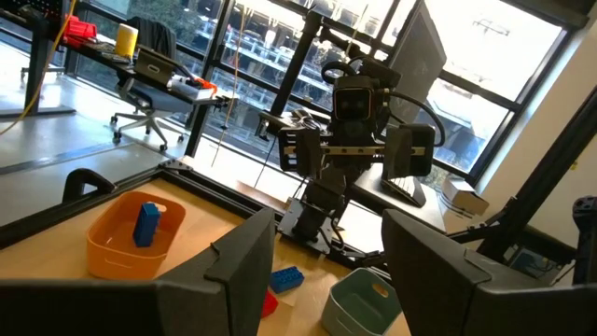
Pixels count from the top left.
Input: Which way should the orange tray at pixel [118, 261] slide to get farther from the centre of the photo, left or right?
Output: left
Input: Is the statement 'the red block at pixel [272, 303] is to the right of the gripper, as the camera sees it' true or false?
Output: false
